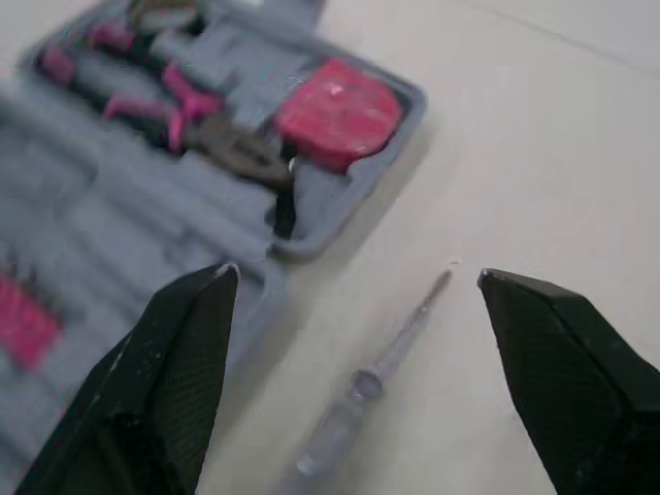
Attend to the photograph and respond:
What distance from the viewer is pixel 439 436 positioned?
0.535 ft

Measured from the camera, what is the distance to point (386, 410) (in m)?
0.17

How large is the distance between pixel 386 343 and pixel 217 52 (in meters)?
0.19

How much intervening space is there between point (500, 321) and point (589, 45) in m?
0.27

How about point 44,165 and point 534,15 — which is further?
point 534,15

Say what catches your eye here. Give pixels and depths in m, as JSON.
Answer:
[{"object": "thin screwdriver", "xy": [375, 371], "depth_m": 0.173}]

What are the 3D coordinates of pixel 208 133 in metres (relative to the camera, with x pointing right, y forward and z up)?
(-0.060, 0.199, 0.058)

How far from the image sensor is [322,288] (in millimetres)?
187

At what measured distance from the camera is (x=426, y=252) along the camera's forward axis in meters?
0.20

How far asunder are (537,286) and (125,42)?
250mm

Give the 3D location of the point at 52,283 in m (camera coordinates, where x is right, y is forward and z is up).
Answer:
(-0.120, 0.173, -0.013)

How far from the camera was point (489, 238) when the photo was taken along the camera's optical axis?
0.20 metres

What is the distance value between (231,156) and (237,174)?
1.0cm

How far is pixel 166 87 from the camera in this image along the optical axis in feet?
0.70

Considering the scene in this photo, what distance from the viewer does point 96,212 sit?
0.603 ft

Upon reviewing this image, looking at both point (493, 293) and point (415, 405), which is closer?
point (493, 293)

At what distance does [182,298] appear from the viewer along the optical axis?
73 mm

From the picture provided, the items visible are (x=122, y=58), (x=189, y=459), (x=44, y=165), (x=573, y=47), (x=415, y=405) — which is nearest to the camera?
(x=189, y=459)
